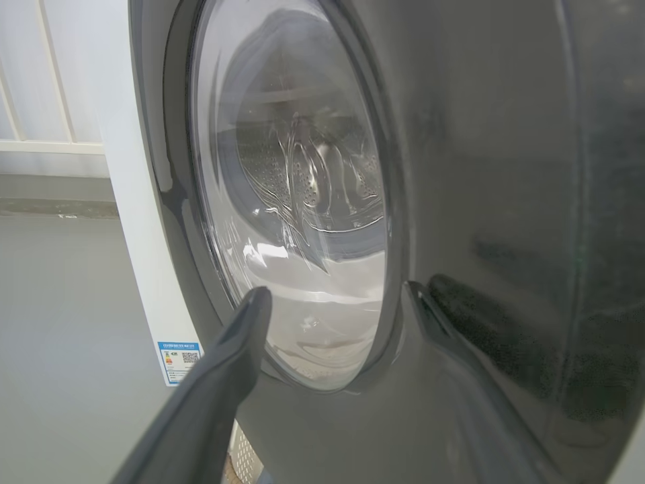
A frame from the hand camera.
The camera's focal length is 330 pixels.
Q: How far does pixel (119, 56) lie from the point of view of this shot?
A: about 13.5 inches
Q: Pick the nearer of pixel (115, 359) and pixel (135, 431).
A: pixel (135, 431)
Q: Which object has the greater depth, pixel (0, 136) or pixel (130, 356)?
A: pixel (0, 136)
